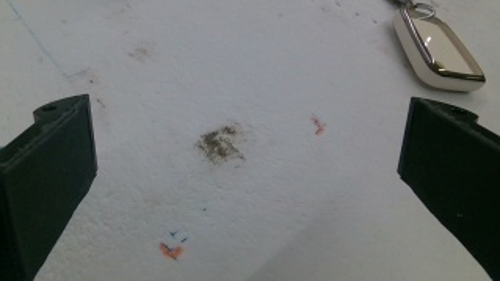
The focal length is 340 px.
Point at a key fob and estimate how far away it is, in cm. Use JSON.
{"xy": [442, 62], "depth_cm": 21.1}
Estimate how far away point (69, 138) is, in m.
0.08
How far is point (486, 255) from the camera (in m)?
0.07
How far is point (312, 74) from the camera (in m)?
0.21
